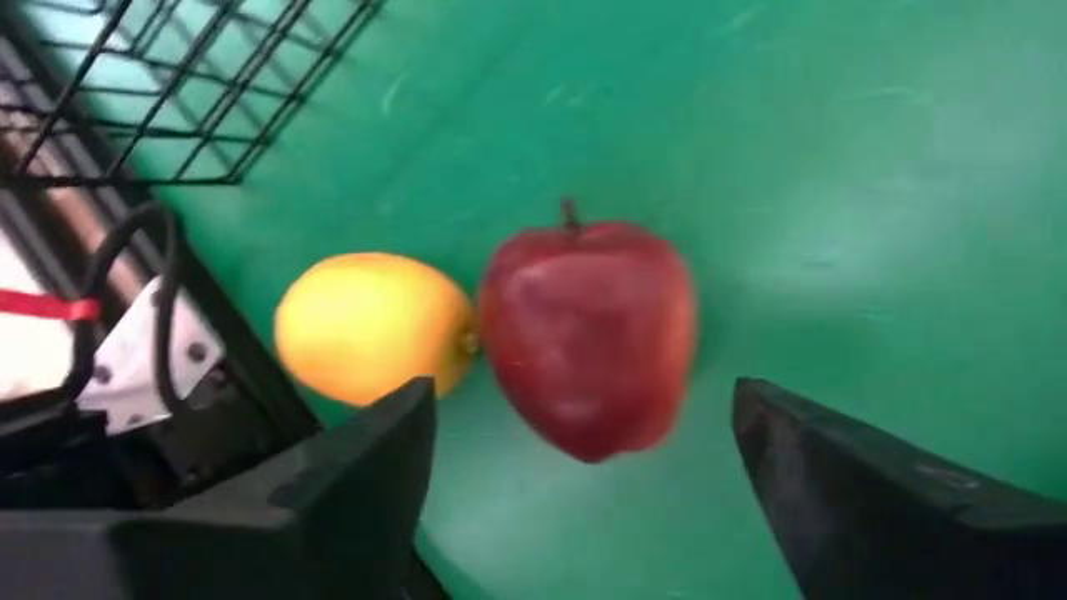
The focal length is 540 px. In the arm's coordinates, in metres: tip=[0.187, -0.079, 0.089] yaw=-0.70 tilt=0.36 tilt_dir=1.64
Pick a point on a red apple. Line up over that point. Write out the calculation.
Red apple: at (587, 334)
Going straight down, the gripper lands at: (613, 362)
Gap right in the picture ≈ -0.007 m
Gap up in the picture ≈ 0.008 m
Picture right, in the arm's axes = (cos(yaw), sin(yaw)) = (cos(-0.70), sin(-0.70)) = (0.765, -0.644)
Picture up, in the arm's axes = (-sin(yaw), cos(yaw)) = (0.644, 0.765)
Move = gap right · picture right + gap up · picture up = -0.007 · (0.765, -0.644) + 0.008 · (0.644, 0.765) = (0.000, 0.011) m
New position = tip + move = (0.187, -0.079) + (0.000, 0.011) = (0.187, -0.068) m
Length of the move = √(0.000² + 0.011²) = 0.011 m
Lined up to begin with (within 0.02 m)? 0.011 < 0.02, so yes
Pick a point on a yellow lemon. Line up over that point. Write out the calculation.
Yellow lemon: at (370, 327)
Going straight down, the gripper lands at: (613, 362)
Gap right in the picture ≈ -0.081 m
Gap up in the picture ≈ 0.006 m
Picture right, in the arm's axes = (cos(yaw), sin(yaw)) = (cos(-0.70), sin(-0.70)) = (0.765, -0.644)
Picture up, in the arm's axes = (-sin(yaw), cos(yaw)) = (0.644, 0.765)
Move = gap right · picture right + gap up · picture up = -0.081 · (0.765, -0.644) + 0.006 · (0.644, 0.765) = (-0.058, 0.057) m
New position = tip + move = (0.187, -0.079) + (-0.058, 0.057) = (0.129, -0.022) m
Length of the move = √((-0.058)² + 0.057²) = 0.081 m
Lined up to begin with (within 0.02 m)? 0.081 ≥ 0.02, so no
